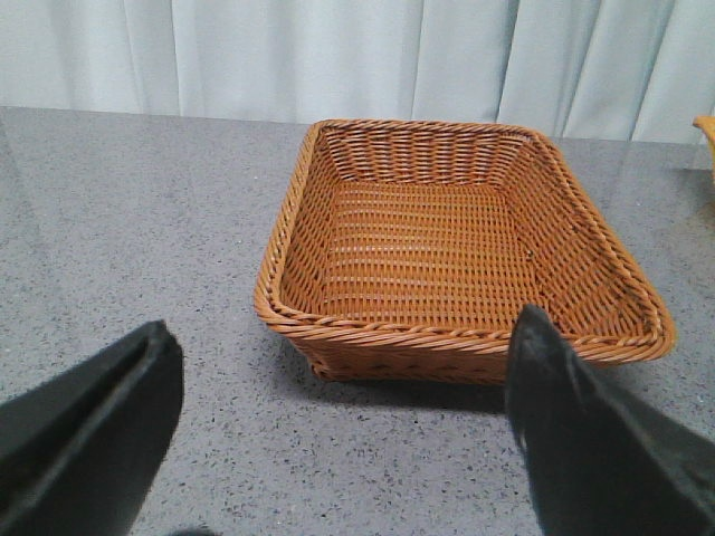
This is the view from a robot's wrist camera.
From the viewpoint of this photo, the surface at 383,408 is 336 mm away.
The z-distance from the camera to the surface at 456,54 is 698 mm.
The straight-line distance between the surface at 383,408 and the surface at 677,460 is 280 mm.
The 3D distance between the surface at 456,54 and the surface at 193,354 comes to 512 mm.
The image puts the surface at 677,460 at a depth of 67 mm.
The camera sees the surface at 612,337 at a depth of 300 mm.
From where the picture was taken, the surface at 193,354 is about 368 mm away.
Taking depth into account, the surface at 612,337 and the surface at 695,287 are 215 mm apart.
